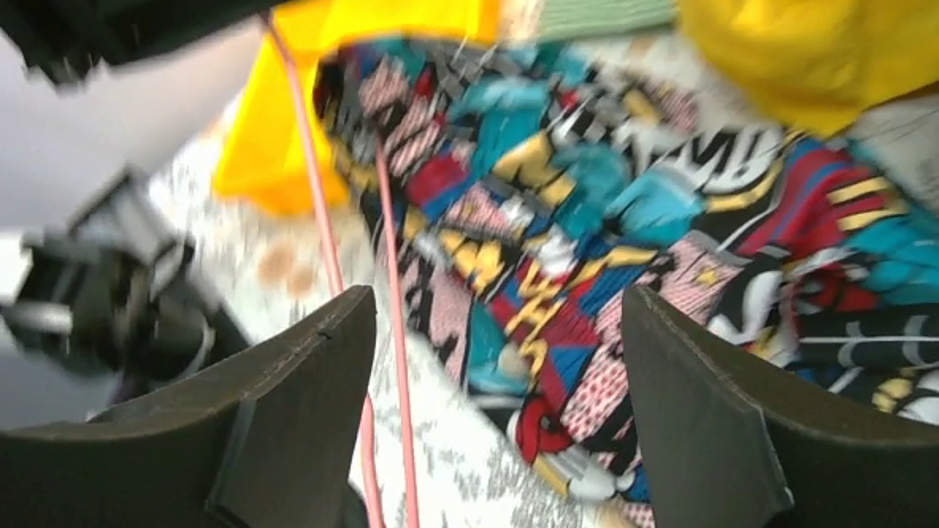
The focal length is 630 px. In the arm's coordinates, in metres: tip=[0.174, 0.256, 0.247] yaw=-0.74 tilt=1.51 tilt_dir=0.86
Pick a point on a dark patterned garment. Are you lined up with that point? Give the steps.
Dark patterned garment: pixel (560, 181)
Where the gripper would land, going straight down: (681, 499)
Gap right in the picture ≈ -0.035 m
Gap up in the picture ≈ 0.176 m
Picture right, in the arm's axes = (cos(yaw), sin(yaw)) = (cos(-0.74), sin(-0.74)) = (0.738, -0.674)
Picture up, in the arm's axes = (-sin(yaw), cos(yaw)) = (0.674, 0.738)
Move = gap right × picture right + gap up × picture up = -0.035 × (0.738, -0.674) + 0.176 × (0.674, 0.738) = (0.093, 0.153) m
Target = tip + move = (0.174, 0.256) + (0.093, 0.153) = (0.267, 0.409) m
Length of the move = √(0.093² + 0.153²) = 0.179 m
Lined up (within 0.02 m)? 0.179 ≥ 0.02, so no
